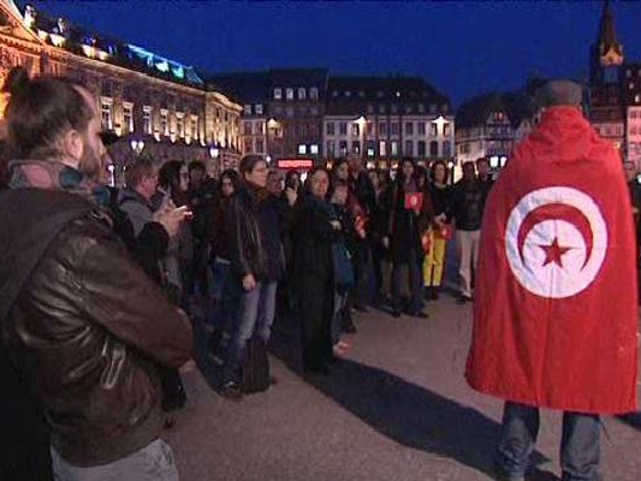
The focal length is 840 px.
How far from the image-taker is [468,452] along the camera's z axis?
16.5 ft

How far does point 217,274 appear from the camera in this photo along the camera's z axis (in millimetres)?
7792

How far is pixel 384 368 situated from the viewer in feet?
24.2

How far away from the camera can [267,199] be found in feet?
21.9

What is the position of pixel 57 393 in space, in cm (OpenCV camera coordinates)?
(-67, 39, 211)

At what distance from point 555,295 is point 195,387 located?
12.0 feet

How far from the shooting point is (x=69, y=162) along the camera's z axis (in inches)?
87.4

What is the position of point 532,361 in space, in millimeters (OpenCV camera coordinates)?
(1052, 601, 4169)

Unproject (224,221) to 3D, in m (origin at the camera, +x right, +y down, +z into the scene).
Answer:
(-0.82, -0.16, 7.18)

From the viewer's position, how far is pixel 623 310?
4019mm

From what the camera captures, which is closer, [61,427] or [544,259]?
[61,427]

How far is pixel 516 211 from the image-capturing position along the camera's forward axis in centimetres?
420

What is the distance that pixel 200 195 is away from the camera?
11.6 m

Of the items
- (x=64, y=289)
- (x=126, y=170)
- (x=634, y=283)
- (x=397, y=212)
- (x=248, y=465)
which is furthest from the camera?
(x=397, y=212)

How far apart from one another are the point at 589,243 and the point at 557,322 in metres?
0.42

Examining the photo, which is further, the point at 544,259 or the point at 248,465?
the point at 248,465

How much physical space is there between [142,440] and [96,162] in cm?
77

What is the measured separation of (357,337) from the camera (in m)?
8.84

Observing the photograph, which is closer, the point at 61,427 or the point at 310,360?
the point at 61,427

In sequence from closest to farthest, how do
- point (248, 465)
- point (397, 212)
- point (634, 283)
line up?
point (634, 283) < point (248, 465) < point (397, 212)

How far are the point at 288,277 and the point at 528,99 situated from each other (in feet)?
18.0

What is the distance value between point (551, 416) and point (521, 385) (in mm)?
1722

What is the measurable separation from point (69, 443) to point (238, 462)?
2.85 metres
